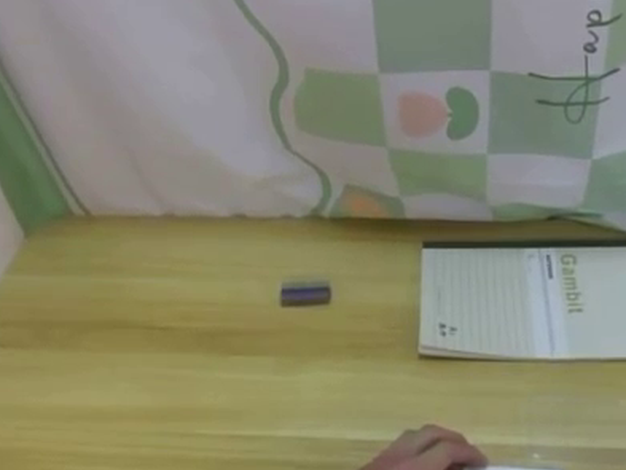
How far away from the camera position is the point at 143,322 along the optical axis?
736mm

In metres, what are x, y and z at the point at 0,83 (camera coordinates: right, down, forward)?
(-0.274, -0.151, 0.712)

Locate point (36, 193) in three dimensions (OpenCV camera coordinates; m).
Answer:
(-0.279, -0.049, 0.821)

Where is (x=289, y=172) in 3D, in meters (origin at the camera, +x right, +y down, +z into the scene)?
(-0.021, -0.067, 0.736)

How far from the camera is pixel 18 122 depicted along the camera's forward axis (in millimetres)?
753

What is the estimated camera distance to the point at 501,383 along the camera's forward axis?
24.99 inches

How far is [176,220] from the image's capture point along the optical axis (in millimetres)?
842

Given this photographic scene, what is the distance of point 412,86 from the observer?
58.0cm

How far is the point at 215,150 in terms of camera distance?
729mm

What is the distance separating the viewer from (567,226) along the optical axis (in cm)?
74.2

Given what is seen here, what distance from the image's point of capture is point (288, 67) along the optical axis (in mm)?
601

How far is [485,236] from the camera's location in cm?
75.0
